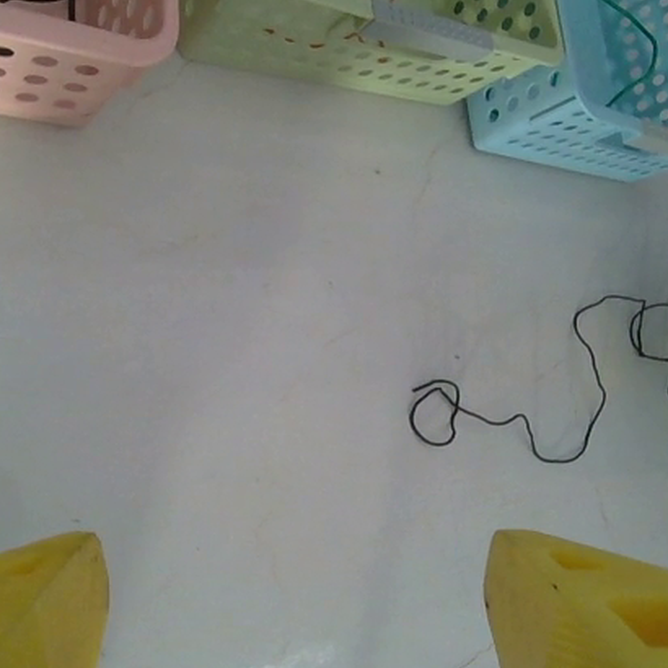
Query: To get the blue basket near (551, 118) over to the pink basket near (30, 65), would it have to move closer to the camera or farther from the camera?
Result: closer
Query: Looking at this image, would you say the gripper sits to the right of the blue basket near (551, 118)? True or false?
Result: false
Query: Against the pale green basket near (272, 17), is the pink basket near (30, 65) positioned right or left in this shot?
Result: left
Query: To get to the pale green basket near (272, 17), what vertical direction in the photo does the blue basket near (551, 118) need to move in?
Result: up
